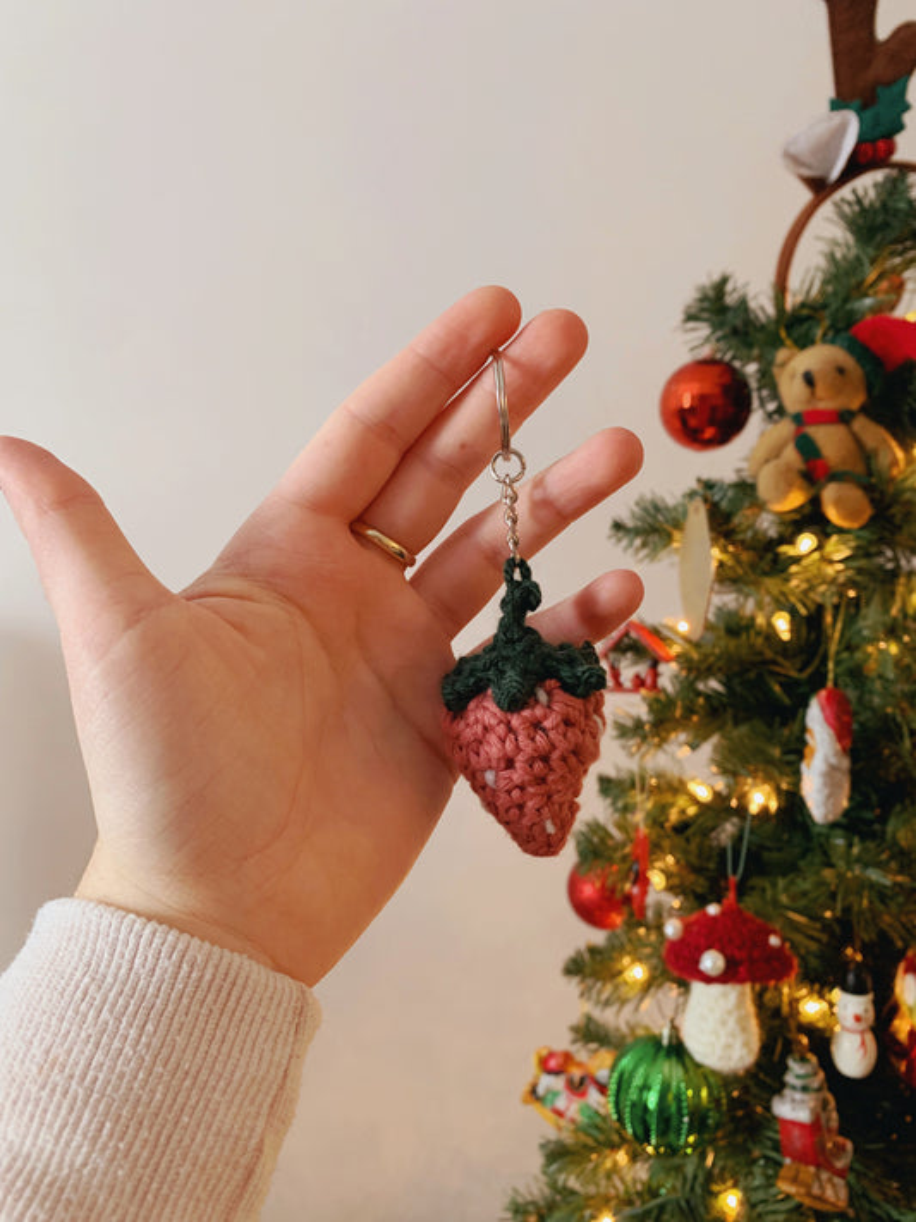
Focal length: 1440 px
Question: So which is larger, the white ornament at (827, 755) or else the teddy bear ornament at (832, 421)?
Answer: The teddy bear ornament

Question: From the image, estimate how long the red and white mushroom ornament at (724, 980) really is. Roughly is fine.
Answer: ~9 cm

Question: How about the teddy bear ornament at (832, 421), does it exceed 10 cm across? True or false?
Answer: False

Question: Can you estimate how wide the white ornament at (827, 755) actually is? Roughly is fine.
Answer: ~2 cm

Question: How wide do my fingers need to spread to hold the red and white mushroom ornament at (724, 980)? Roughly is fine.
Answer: ~6 cm

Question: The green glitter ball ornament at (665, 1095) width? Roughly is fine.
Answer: ~6 cm

